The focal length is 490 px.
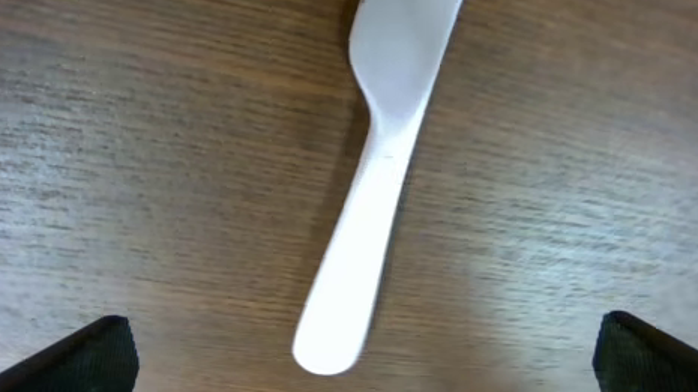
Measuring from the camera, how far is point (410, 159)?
0.438 ft

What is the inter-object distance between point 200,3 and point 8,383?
8.2 cm

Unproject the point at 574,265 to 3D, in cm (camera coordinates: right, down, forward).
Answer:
(7.3, 2.2, 15.6)

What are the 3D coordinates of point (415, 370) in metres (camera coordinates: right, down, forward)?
(0.024, 0.063, 0.179)

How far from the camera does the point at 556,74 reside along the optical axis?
0.399 feet

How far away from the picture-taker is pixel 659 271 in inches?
6.23

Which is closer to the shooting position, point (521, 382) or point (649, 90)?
point (649, 90)

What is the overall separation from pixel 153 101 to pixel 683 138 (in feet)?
0.47

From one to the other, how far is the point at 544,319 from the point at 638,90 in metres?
0.08

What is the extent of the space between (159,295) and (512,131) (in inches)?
4.62

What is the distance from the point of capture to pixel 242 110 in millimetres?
125

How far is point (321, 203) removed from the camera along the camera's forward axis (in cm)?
14.0

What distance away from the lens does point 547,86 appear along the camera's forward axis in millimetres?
123

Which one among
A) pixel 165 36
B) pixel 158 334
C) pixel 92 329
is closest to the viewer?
pixel 92 329

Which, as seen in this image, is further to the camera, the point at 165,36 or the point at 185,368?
the point at 185,368

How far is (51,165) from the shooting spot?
5.17 inches

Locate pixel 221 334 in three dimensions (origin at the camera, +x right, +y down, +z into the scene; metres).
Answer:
(-0.042, 0.046, 0.166)

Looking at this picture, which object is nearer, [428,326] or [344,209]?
[344,209]

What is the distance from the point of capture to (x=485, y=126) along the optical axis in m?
0.13

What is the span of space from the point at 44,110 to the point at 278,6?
6.5 cm

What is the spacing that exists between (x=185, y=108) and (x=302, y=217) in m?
0.04

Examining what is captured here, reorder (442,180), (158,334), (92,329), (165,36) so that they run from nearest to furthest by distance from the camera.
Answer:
(92,329), (165,36), (442,180), (158,334)

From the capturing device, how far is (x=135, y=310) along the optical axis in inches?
6.29
